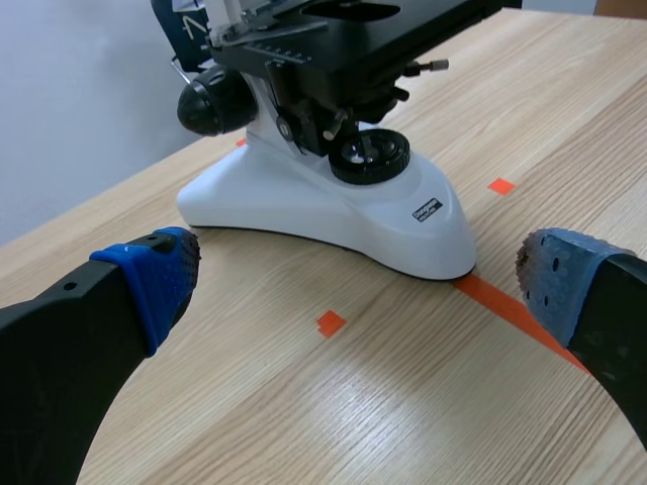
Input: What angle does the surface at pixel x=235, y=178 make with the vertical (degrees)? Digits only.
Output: 73
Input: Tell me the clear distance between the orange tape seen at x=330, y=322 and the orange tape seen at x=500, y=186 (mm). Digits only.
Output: 196
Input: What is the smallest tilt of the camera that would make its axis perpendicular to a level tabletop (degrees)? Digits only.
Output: 47
